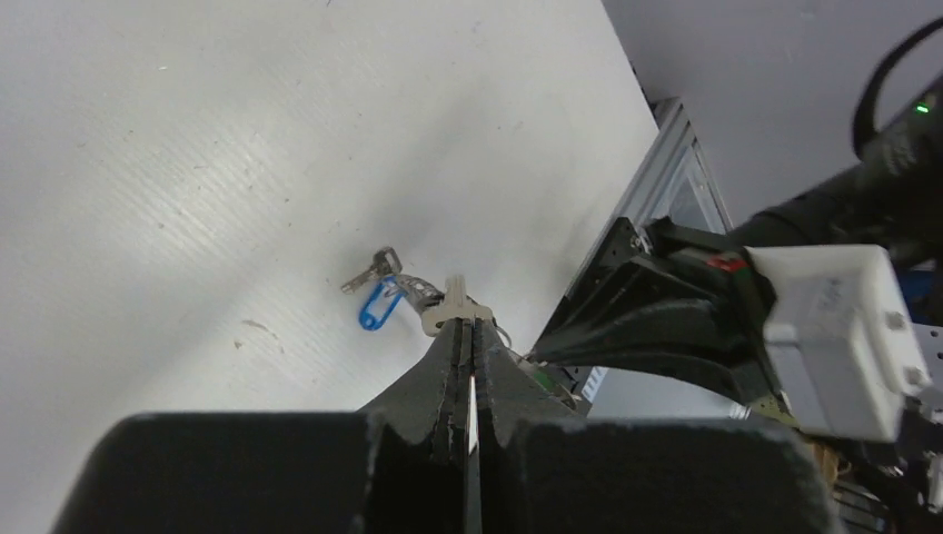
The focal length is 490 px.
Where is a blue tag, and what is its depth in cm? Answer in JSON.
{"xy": [387, 294], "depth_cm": 38.1}
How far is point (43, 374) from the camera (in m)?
0.25
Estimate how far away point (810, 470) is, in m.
0.03
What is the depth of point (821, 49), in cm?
52.4
